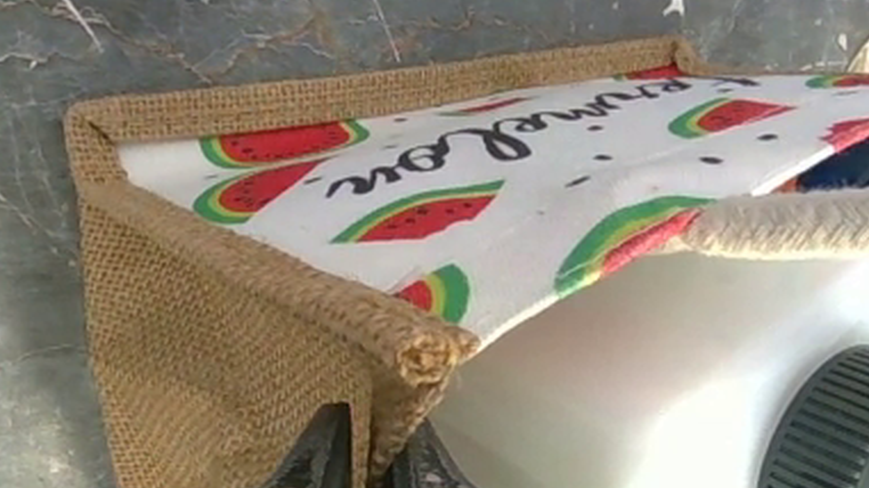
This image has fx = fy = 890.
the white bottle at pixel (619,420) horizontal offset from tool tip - right 3 cm
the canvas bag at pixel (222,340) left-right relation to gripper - left
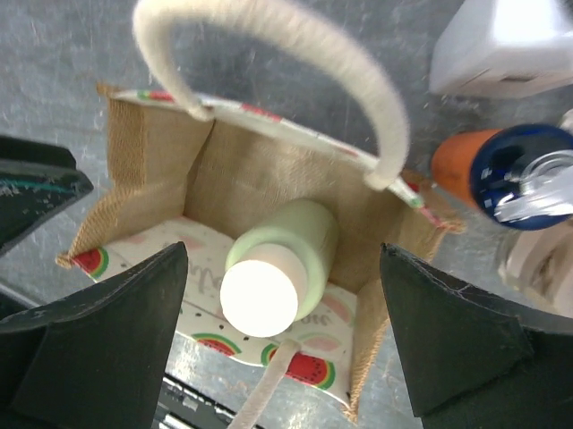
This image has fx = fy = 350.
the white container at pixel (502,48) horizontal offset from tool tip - right 10 cm
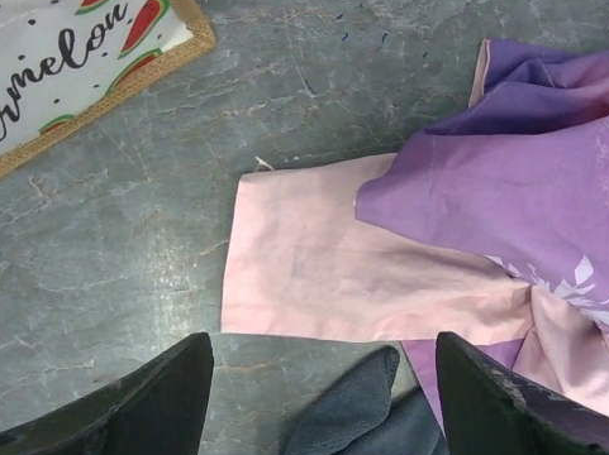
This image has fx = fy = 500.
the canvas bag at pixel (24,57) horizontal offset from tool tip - left 14 cm
